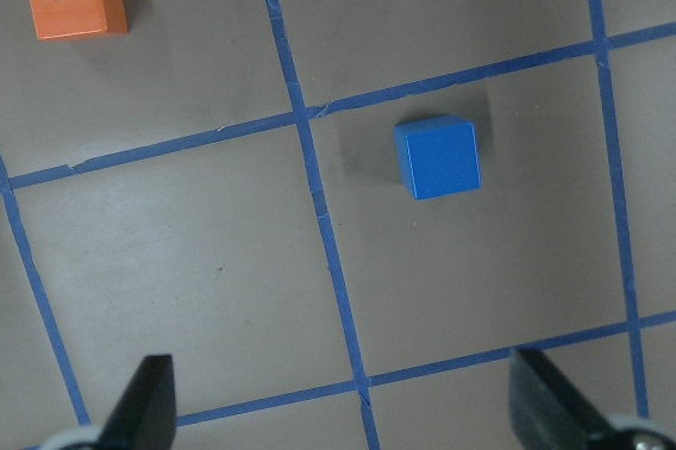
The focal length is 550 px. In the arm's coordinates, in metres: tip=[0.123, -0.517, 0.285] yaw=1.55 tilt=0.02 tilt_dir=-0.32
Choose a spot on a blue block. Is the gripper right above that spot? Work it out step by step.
Blue block: pixel (436, 147)
Spot straight below the gripper: (315, 190)
Offset right in the image ≈ 0.084 m
Offset up in the image ≈ 0.039 m
Image right, in the arm's axes = (cos(yaw), sin(yaw)) = (cos(1.55), sin(1.55)) = (0.021, 1.000)
Image up, in the arm's axes = (-sin(yaw), cos(yaw)) = (-1.000, 0.021)
Move = offset right × image right + offset up × image up = 0.084 × (0.021, 1.000) + 0.039 × (-1.000, 0.021) = (-0.037, 0.085) m
Goal = tip + move = (0.123, -0.517) + (-0.037, 0.085) = (0.086, -0.432) m
Length of the move = √((-0.037)² + 0.085²) = 0.093 m
Lined up (within 0.02 m)? 0.093 ≥ 0.02, so no
